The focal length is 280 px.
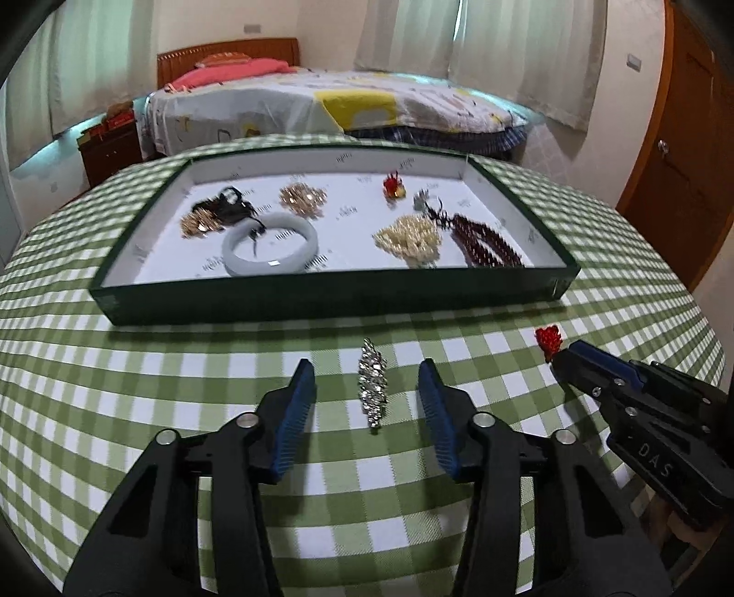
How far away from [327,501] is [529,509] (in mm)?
94

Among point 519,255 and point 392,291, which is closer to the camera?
point 392,291

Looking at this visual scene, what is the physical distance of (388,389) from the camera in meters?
0.131

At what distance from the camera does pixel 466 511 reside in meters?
0.090

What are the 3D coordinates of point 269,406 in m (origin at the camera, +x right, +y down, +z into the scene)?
(-0.032, 0.035, 0.082)

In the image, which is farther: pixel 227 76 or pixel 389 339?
pixel 227 76

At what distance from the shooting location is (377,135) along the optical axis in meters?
0.556

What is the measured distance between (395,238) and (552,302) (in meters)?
0.133

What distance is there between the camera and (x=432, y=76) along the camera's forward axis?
4.450 feet

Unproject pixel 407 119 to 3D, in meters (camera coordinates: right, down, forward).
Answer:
(0.097, -0.430, 0.589)

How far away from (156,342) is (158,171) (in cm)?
32.5

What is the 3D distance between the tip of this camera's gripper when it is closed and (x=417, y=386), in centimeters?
2.7

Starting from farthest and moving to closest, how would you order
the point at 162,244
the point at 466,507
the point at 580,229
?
the point at 580,229
the point at 162,244
the point at 466,507

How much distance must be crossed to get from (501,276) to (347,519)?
0.147m

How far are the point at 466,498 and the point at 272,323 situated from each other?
0.133m

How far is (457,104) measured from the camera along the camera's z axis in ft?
2.936

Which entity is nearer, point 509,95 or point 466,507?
point 466,507

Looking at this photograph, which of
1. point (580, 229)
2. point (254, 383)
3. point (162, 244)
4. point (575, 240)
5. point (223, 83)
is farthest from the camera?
point (223, 83)

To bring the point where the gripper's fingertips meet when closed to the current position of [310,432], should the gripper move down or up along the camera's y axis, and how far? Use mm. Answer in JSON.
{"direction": "down", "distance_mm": 25}

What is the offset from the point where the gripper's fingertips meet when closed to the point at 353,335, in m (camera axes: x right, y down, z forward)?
(-0.007, -0.014, 0.021)

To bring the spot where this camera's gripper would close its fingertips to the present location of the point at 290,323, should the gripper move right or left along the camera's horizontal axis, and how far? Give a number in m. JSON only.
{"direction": "left", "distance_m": 0.042}

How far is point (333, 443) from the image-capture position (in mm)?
110

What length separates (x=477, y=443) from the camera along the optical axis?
0.227 feet

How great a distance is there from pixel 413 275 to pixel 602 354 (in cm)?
12.6

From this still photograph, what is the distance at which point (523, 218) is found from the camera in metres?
0.223

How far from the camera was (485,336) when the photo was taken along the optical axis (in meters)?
0.159

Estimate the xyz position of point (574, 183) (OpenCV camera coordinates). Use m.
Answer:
(1.198, -0.653, 1.224)
